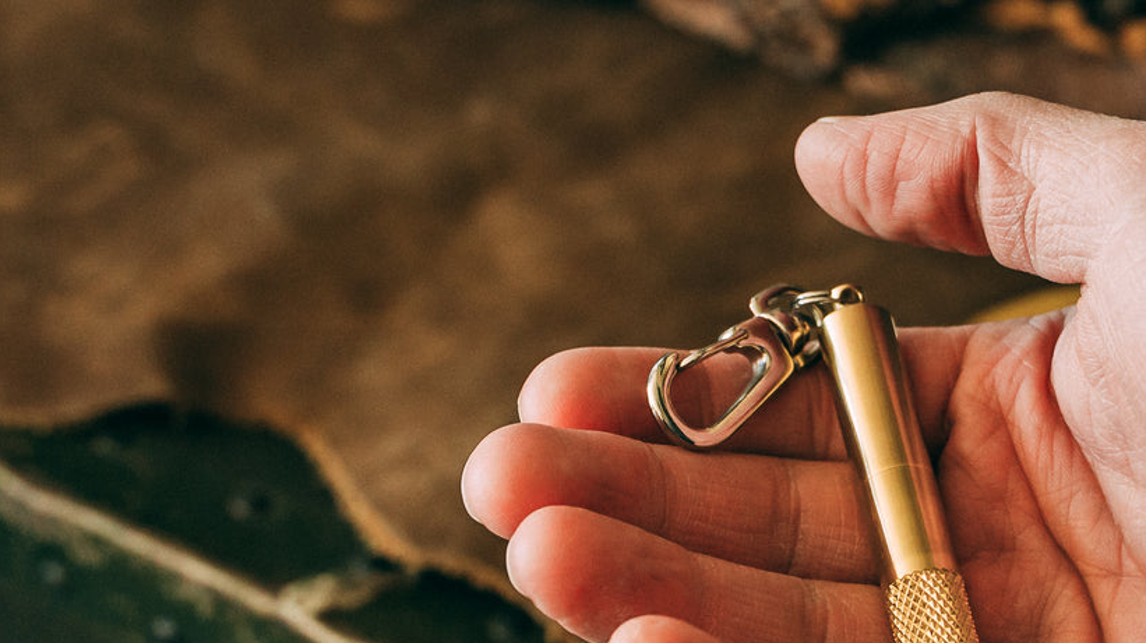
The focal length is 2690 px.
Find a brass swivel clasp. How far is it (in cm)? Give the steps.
Pixel: (760, 346)
Edges: (662, 426), (856, 285)
Apparent size = sqrt((856 - 662)^2 + (426 - 285)^2) = 240 px
Physical size ≈ 3.4 cm
Distance from the camera = focal length * physical size / apparent size = 2690 * 3.4 / 240 = 38.1 cm
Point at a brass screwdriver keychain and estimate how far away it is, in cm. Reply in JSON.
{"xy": [888, 507], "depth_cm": 36.8}
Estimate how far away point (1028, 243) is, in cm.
37.6
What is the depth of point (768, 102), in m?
0.50
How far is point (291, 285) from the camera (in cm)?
46.4
